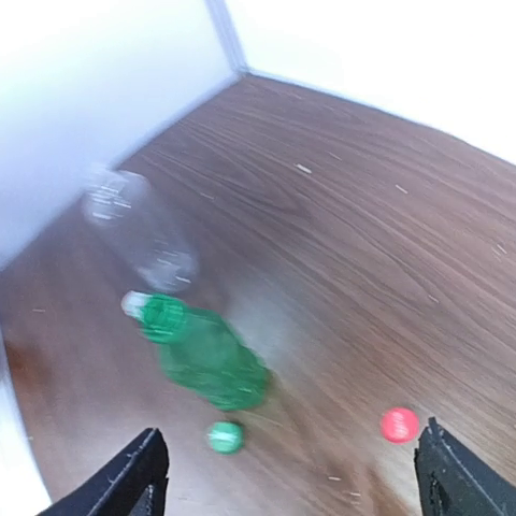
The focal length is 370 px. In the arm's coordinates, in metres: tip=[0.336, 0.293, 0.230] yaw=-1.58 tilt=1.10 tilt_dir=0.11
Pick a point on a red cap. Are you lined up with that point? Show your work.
Red cap: pixel (400, 421)
Going straight down, the gripper lands at: (355, 483)
Offset right in the picture ≈ 0.042 m
Offset up in the picture ≈ 0.046 m
Picture right, in the arm's axes = (cos(yaw), sin(yaw)) = (cos(-1.58), sin(-1.58)) = (-0.009, -1.000)
Picture up, in the arm's axes = (-sin(yaw), cos(yaw)) = (1.000, -0.009)
Move = offset right * picture right + offset up * picture up = 0.042 * (-0.009, -1.000) + 0.046 * (1.000, -0.009) = (0.046, -0.042) m
Target = tip + move = (0.336, 0.293) + (0.046, -0.042) = (0.382, 0.251) m
Length of the move = sqrt(0.046^2 + (-0.042)^2) = 0.062 m
Lined up (within 0.02 m)? 0.062 >= 0.02, so no
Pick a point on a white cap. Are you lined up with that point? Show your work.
White cap: pixel (129, 300)
Going straight down, the gripper lands at: (355, 483)
Offset right in the picture ≈ -0.238 m
Offset up in the picture ≈ 0.197 m
Picture right, in the arm's axes = (cos(yaw), sin(yaw)) = (cos(-1.58), sin(-1.58)) = (-0.009, -1.000)
Picture up, in the arm's axes = (-sin(yaw), cos(yaw)) = (1.000, -0.009)
Move = offset right * picture right + offset up * picture up = -0.238 * (-0.009, -1.000) + 0.197 * (1.000, -0.009) = (0.199, 0.236) m
Target = tip + move = (0.336, 0.293) + (0.199, 0.236) = (0.535, 0.529) m
Length of the move = sqrt(0.199^2 + 0.236^2) = 0.309 m
Lined up (within 0.02 m)? 0.309 >= 0.02, so no
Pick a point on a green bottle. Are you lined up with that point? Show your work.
Green bottle: pixel (203, 357)
Going straight down, the gripper lands at: (355, 483)
Offset right in the picture ≈ -0.085 m
Offset up in the picture ≈ 0.079 m
Picture right, in the arm's axes = (cos(yaw), sin(yaw)) = (cos(-1.58), sin(-1.58)) = (-0.009, -1.000)
Picture up, in the arm's axes = (-sin(yaw), cos(yaw)) = (1.000, -0.009)
Move = offset right * picture right + offset up * picture up = -0.085 * (-0.009, -1.000) + 0.079 * (1.000, -0.009) = (0.080, 0.084) m
Target = tip + move = (0.336, 0.293) + (0.080, 0.084) = (0.416, 0.377) m
Length of the move = sqrt(0.080^2 + 0.084^2) = 0.116 m
Lined up (within 0.02 m)? 0.116 >= 0.02, so no
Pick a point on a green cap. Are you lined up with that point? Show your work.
Green cap: pixel (225, 435)
Going straight down, the gripper lands at: (355, 483)
Offset right in the picture ≈ -0.110 m
Offset up in the picture ≈ 0.046 m
Picture right, in the arm's axes = (cos(yaw), sin(yaw)) = (cos(-1.58), sin(-1.58)) = (-0.009, -1.000)
Picture up, in the arm's axes = (-sin(yaw), cos(yaw)) = (1.000, -0.009)
Move = offset right * picture right + offset up * picture up = -0.110 * (-0.009, -1.000) + 0.046 * (1.000, -0.009) = (0.047, 0.110) m
Target = tip + move = (0.336, 0.293) + (0.047, 0.110) = (0.383, 0.403) m
Length of the move = sqrt(0.047^2 + 0.110^2) = 0.120 m
Lined up (within 0.02 m)? 0.120 >= 0.02, so no
